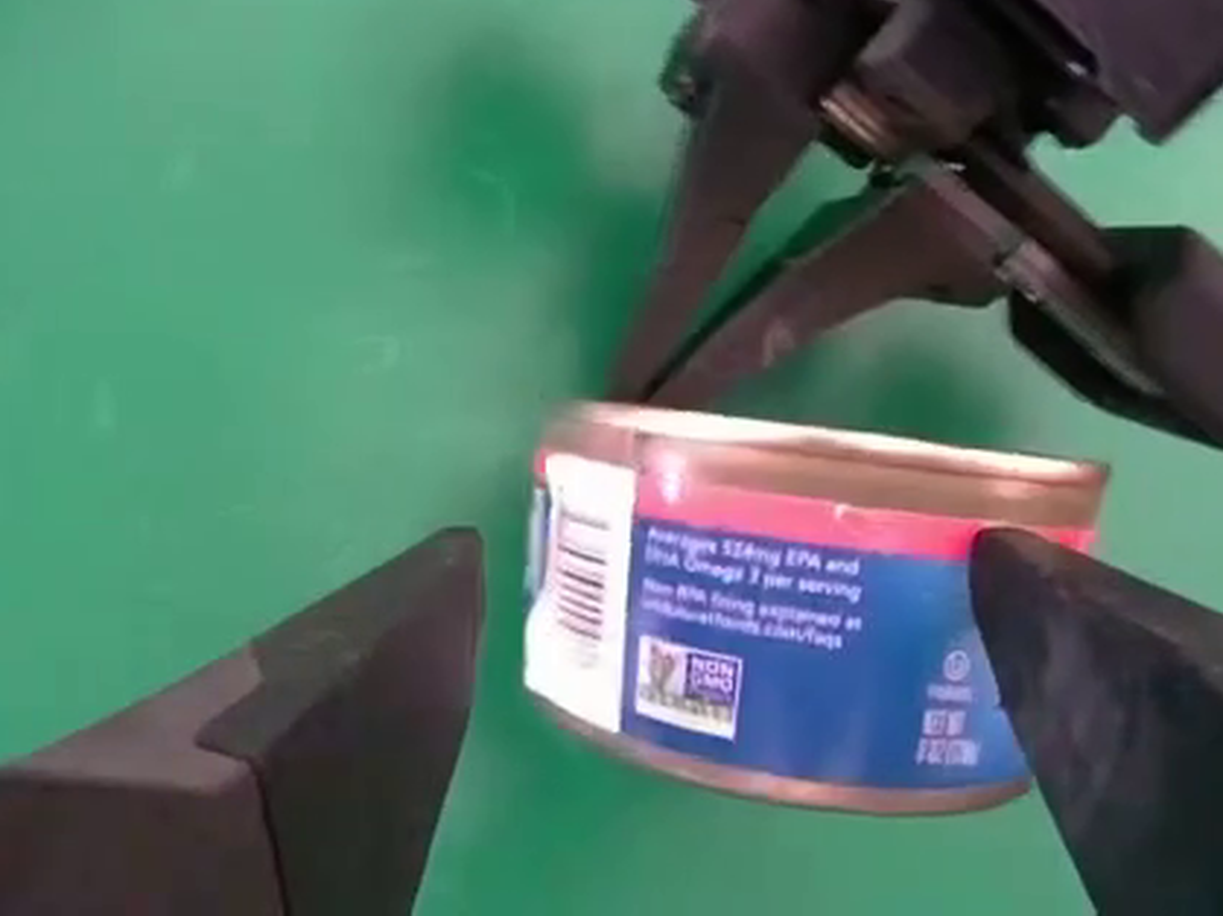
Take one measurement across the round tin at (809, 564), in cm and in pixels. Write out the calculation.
Real size ≈ 4.5 cm
Opposite edges: (780, 804), (826, 430)
Size in pixels = √((826 - 780)² + (804 - 430)²) = 377 px
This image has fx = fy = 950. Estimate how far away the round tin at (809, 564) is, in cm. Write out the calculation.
Distance from the camera = focal length · real size / size in pixels = 950 · 4.5 / 377 = 11.3 cm
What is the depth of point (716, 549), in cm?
11.2
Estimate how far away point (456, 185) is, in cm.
21.5
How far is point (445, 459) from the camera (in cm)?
19.7
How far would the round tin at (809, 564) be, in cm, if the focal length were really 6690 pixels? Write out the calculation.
Distance from the camera = focal length · real size / size in pixels = 6690 · 4.5 / 377 = 79.9 cm
